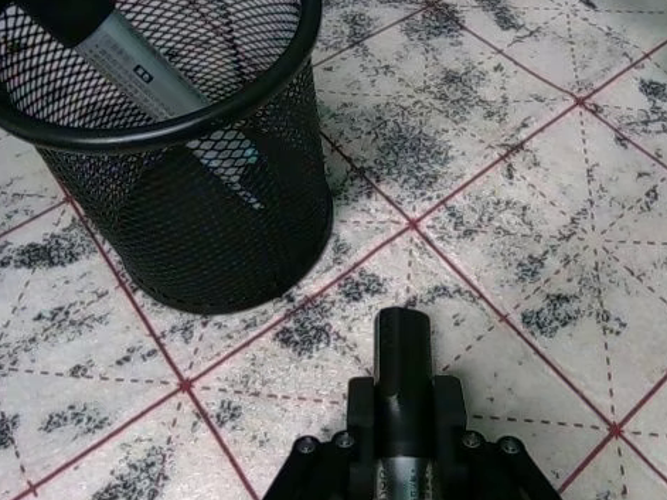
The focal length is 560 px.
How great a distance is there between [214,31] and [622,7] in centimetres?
21.3

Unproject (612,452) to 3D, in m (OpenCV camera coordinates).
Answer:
(0.087, 0.063, 0.170)

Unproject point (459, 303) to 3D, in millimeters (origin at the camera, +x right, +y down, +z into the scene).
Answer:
(45, 19, 199)

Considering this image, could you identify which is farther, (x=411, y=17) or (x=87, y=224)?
(x=411, y=17)

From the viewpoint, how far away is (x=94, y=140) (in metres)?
0.12

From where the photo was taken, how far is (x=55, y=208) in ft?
0.76

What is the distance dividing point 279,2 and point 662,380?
0.569ft

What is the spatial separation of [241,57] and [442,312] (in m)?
0.12

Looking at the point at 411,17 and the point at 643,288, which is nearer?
the point at 643,288

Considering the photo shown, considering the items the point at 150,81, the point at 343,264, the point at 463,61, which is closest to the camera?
the point at 150,81

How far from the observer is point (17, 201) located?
235 millimetres

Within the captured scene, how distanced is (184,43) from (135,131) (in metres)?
0.09

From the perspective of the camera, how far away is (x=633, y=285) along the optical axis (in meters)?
0.20

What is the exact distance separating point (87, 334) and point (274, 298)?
0.07 meters

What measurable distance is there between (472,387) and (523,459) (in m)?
0.06

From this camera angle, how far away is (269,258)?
0.617ft

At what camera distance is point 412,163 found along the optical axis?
9.10 inches

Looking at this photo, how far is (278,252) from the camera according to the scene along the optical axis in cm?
18.9

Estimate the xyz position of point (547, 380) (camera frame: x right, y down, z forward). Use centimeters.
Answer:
(7.1, 4.3, 18.3)

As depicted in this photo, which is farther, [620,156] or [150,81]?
[620,156]

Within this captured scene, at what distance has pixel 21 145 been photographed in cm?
25.0

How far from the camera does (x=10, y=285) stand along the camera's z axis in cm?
21.5

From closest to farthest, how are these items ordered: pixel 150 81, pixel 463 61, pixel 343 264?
pixel 150 81 → pixel 343 264 → pixel 463 61
